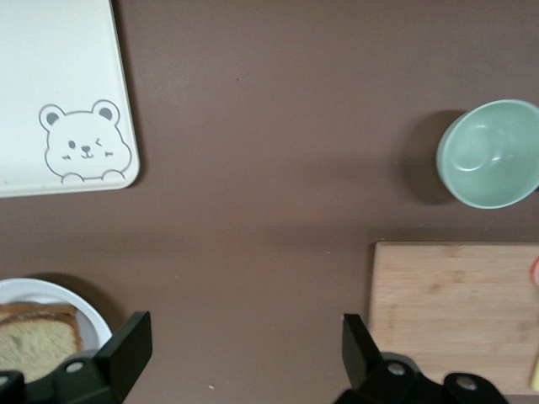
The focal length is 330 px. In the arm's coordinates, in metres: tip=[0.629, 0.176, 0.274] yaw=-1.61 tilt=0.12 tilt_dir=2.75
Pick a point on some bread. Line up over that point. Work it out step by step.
Bread: at (34, 341)
Spot straight below the gripper: (269, 201)
Offset right in the picture ~ -0.320 m
Offset up in the picture ~ -0.184 m
Picture right, in the arm's axes = (cos(yaw), sin(yaw)) = (cos(-1.61), sin(-1.61)) = (-0.039, -0.999)
Picture up, in the arm's axes = (-sin(yaw), cos(yaw)) = (0.999, -0.039)
Move = offset right * picture right + offset up * picture up = -0.320 * (-0.039, -0.999) + (-0.184) * (0.999, -0.039) = (-0.171, 0.327) m
New position = tip + move = (0.629, 0.176) + (-0.171, 0.327) = (0.458, 0.503) m
Distance to move = sqrt((-0.171)**2 + 0.327**2) = 0.369 m
Lined up before moving (within 0.02 m)? 0.369 >= 0.02, so no
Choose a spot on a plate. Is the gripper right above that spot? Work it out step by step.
Plate: at (85, 307)
Spot straight below the gripper: (269, 201)
Offset right in the picture ~ -0.257 m
Offset up in the picture ~ -0.146 m
Picture right, in the arm's axes = (cos(yaw), sin(yaw)) = (cos(-1.61), sin(-1.61)) = (-0.039, -0.999)
Picture up, in the arm's axes = (-sin(yaw), cos(yaw)) = (0.999, -0.039)
Move = offset right * picture right + offset up * picture up = -0.257 * (-0.039, -0.999) + (-0.146) * (0.999, -0.039) = (-0.136, 0.262) m
New position = tip + move = (0.629, 0.176) + (-0.136, 0.262) = (0.493, 0.438) m
Distance to move = sqrt((-0.136)**2 + 0.262**2) = 0.295 m
Lined up (within 0.02 m)? 0.295 >= 0.02, so no
